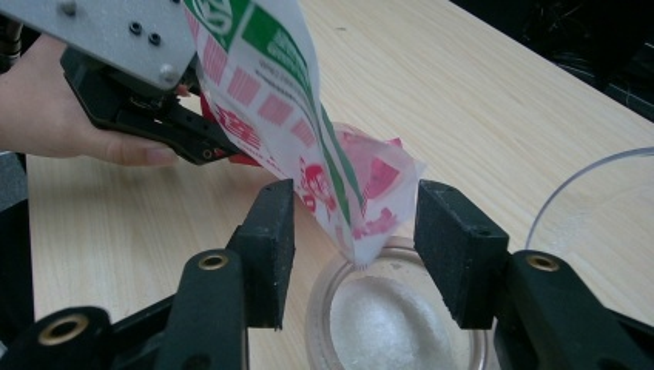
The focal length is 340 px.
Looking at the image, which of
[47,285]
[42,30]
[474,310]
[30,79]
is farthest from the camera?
[47,285]

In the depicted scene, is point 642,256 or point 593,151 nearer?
point 642,256

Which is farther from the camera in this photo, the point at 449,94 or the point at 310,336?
the point at 449,94

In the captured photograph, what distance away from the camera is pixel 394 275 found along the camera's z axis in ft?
0.548

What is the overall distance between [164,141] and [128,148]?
0.019 m

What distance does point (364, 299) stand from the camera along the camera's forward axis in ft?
0.530

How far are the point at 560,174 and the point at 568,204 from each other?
239 millimetres

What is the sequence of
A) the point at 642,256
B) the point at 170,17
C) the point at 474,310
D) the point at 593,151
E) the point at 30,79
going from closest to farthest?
the point at 474,310 < the point at 170,17 < the point at 30,79 < the point at 642,256 < the point at 593,151

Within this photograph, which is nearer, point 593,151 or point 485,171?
point 485,171

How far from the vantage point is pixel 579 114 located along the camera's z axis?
1.247ft

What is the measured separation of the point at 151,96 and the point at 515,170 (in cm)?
31.0

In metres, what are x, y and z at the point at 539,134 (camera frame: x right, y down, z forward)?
(0.225, -0.053, 0.353)

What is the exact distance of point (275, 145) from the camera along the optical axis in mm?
140

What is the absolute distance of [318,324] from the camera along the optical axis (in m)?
0.134

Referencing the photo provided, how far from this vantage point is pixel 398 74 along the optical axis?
40.4 cm

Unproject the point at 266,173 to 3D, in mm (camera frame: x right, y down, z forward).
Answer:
(-54, -10, 298)

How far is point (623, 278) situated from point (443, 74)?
0.895ft

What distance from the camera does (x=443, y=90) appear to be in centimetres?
39.0

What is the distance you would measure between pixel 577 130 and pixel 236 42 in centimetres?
39.3

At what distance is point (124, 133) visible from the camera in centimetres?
18.3

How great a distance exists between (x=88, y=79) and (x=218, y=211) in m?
0.133

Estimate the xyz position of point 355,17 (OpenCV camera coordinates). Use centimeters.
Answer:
(4.3, -24.4, 48.8)

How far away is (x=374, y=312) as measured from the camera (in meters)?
0.161
